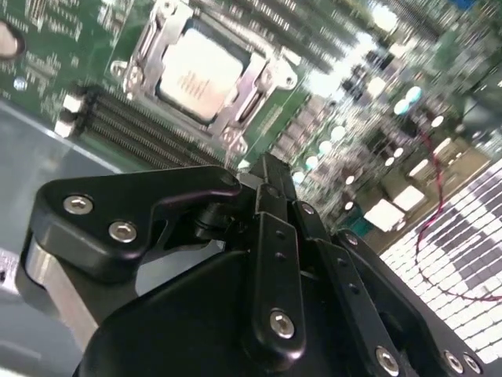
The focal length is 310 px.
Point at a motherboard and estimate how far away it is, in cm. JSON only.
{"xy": [335, 86], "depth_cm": 19.7}
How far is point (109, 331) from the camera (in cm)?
5.4
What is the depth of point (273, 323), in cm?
6.2
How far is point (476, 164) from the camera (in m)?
0.18
